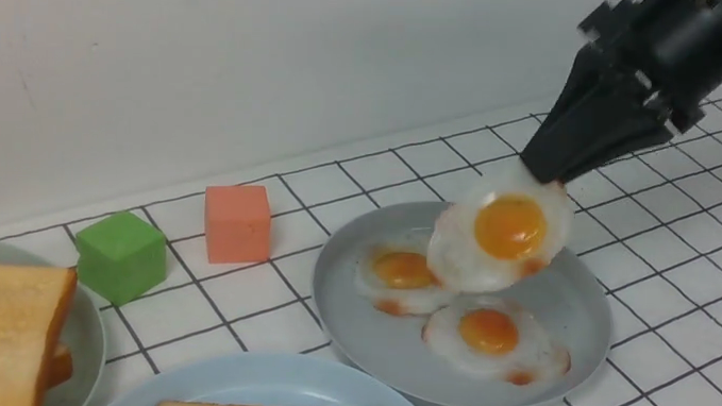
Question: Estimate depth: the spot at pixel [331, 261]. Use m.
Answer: 0.616m

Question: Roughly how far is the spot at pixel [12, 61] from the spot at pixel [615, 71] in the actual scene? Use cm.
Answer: 33.5cm

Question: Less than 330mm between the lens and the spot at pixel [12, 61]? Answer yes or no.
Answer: no

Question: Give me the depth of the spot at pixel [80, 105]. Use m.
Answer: 0.605m

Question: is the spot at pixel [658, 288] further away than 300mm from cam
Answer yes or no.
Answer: yes

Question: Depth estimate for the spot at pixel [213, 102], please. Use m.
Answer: 0.654m

